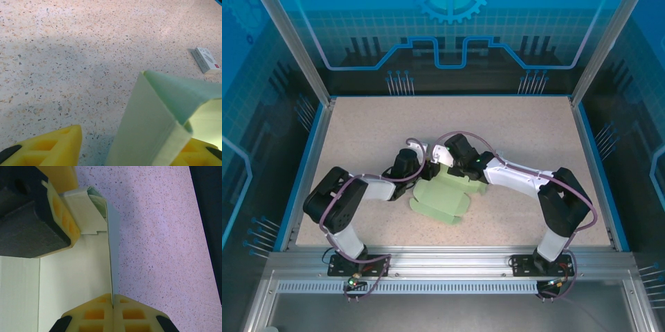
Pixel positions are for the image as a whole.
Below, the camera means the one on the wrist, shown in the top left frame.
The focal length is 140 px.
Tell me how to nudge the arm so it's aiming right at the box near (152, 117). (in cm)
Adjust 1.7 cm to the right and 3.3 cm up.
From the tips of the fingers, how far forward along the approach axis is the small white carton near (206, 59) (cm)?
Approximately 18.3 cm.
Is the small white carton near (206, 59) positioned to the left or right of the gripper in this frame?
That's right.
